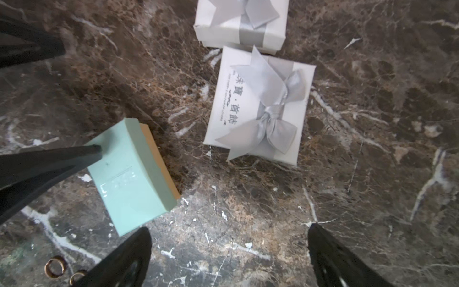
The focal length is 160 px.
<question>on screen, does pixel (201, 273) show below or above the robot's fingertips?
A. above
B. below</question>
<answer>B. below</answer>
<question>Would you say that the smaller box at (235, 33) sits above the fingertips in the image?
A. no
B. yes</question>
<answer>B. yes</answer>
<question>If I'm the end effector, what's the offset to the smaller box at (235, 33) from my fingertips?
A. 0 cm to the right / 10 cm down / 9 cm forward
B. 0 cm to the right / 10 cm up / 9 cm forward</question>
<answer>B. 0 cm to the right / 10 cm up / 9 cm forward</answer>
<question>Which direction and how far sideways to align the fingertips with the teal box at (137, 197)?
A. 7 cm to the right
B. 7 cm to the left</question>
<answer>B. 7 cm to the left</answer>
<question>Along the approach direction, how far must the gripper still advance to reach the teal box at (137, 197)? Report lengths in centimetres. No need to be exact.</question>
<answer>3 cm</answer>
